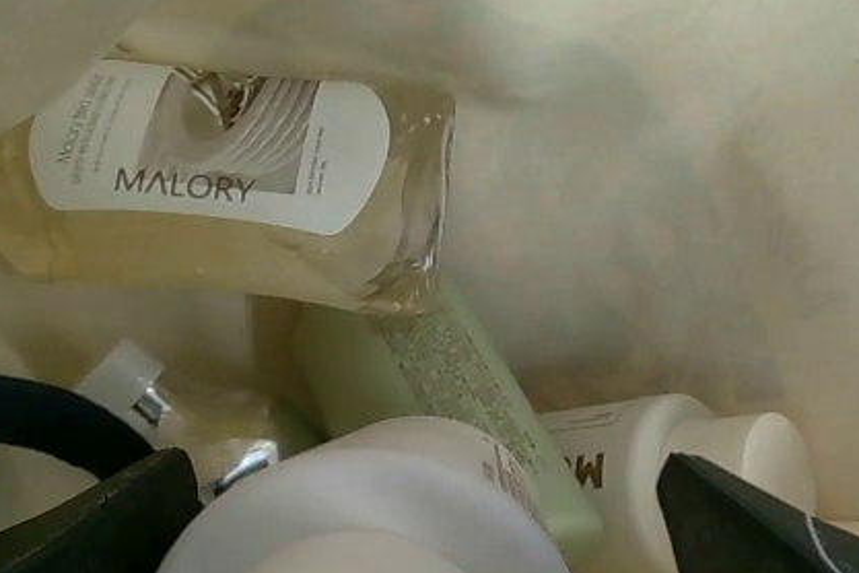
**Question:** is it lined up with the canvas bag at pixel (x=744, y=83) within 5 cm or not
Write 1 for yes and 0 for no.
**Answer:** 0

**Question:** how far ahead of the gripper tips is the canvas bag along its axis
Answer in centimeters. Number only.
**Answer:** 14.1

